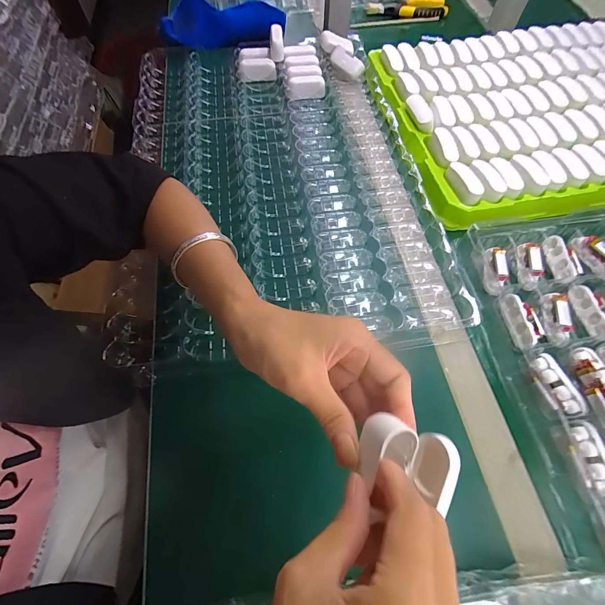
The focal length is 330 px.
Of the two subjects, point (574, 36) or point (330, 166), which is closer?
point (330, 166)

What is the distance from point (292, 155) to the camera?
485mm

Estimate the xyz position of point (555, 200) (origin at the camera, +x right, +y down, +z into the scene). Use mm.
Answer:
(332, -134, 429)

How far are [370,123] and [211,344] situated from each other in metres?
0.428

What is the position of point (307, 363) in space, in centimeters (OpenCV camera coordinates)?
(0.3, 3.7, 19.5)

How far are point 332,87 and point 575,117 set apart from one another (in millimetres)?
369

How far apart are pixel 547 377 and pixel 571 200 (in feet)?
0.848

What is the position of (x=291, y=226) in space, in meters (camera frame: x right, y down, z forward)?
(-0.015, -0.100, 0.429)

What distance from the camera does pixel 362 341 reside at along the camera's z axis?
0.680 feet

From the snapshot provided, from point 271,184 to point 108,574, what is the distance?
46.3cm

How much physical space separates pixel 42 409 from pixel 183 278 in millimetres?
170

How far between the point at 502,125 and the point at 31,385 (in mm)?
657

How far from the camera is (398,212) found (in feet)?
1.421

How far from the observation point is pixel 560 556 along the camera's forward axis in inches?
10.23

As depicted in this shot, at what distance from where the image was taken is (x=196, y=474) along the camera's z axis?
0.305m

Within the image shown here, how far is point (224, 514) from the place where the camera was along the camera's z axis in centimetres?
29.0

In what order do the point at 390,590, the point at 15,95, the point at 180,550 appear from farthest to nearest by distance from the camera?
the point at 15,95
the point at 180,550
the point at 390,590

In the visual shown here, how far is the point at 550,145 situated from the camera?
455 mm

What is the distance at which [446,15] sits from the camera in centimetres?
67.9

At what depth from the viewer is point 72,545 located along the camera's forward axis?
28.8 centimetres

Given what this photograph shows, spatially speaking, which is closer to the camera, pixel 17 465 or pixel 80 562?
pixel 17 465

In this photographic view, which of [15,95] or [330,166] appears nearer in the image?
[330,166]

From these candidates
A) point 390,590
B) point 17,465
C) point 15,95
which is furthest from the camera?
point 15,95
